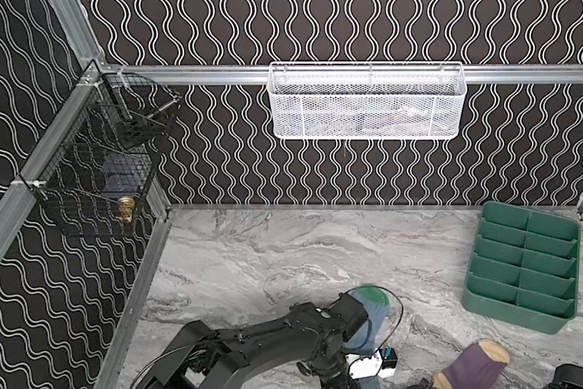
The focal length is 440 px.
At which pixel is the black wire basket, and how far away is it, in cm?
(99, 169), 93.6 cm
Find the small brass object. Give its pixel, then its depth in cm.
(127, 204), 82.9 cm
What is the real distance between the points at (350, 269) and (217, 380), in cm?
64.3
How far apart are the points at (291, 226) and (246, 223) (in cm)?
12.1
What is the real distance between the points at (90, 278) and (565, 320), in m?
0.998
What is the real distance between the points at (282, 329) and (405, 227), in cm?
66.6
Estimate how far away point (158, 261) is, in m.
1.118
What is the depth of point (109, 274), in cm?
101.5
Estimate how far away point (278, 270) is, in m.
1.096
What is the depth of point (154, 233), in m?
1.236
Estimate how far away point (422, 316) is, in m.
1.017
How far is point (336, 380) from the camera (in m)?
0.780
